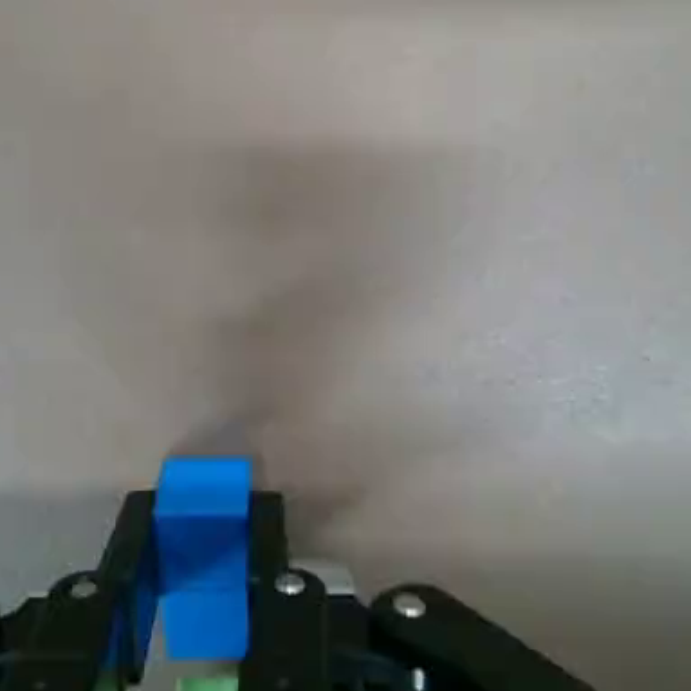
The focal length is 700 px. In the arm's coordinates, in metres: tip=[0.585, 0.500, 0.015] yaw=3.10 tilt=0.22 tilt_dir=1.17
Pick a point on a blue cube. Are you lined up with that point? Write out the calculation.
Blue cube: pixel (204, 536)
Spot straight below the gripper: (209, 521)
Error right in the image ≈ 0.001 m
Error up in the image ≈ 0.012 m (measured parallel to the ground, though from here the point appears below the landing spot)
Image right, in the arm's axes = (cos(yaw), sin(yaw)) = (cos(3.10), sin(3.10)) = (-0.999, 0.042)
Image up, in the arm's axes = (-sin(yaw), cos(yaw)) = (-0.042, -0.999)
Move = error right * image right + error up * image up = 0.001 * (-0.999, 0.042) + 0.012 * (-0.042, -0.999) = (-0.002, -0.012) m
New position = tip + move = (0.585, 0.500) + (-0.002, -0.012) = (0.583, 0.488) m
Distance to move = sqrt((-0.002)^2 + (-0.012)^2) = 0.012 m
Lined up (within 0.02 m)? 0.012 < 0.02, so yes
